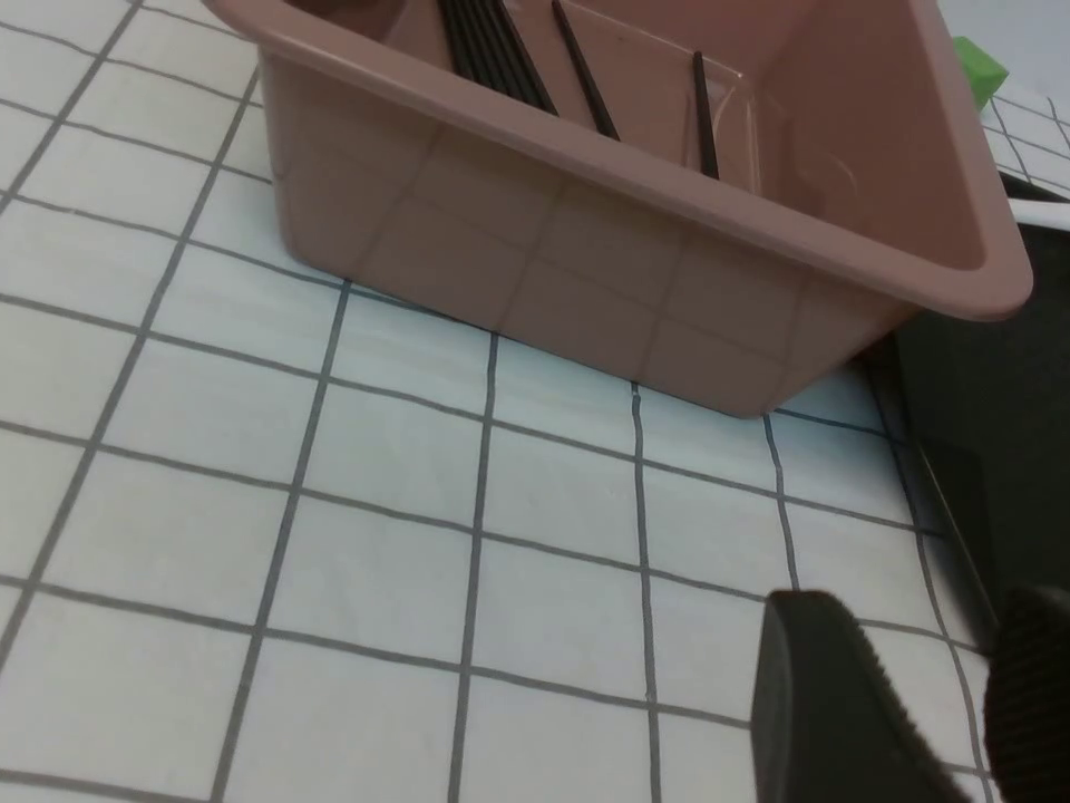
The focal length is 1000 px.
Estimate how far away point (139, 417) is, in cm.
24.5
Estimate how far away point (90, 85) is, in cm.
32.4
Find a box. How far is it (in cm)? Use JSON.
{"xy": [593, 257], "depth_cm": 26.0}
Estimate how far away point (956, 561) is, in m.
0.31
